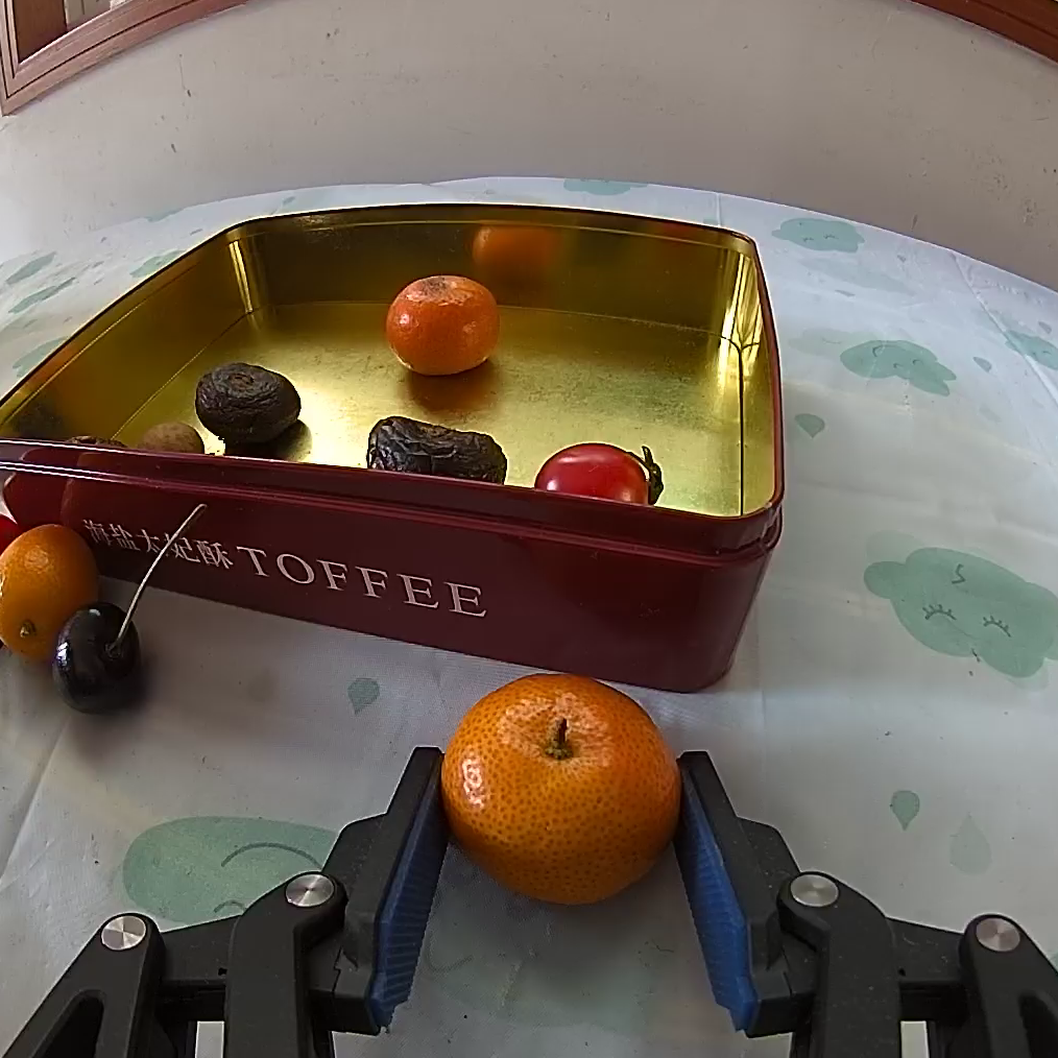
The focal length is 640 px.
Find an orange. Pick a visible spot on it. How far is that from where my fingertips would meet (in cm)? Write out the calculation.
Where the fingertips would meet: pixel (568, 782), depth ≈ 12.9 cm
Orange: pixel (560, 775), depth ≈ 9.7 cm
Ahead = object depth - fingertip depth = 9.7 - 12.9 = -3.2 cm
Right of the fingertips ≈ -0.1 cm
Down from the fingertips ≈ -1.0 cm
Total distance = √(ahead² + right² + down²) = √((-3.2)² + (-0.1)² + (-1.0)²) = 3.4 cm
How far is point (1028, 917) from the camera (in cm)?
10.3
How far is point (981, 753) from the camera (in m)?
0.130
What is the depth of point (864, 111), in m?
0.391
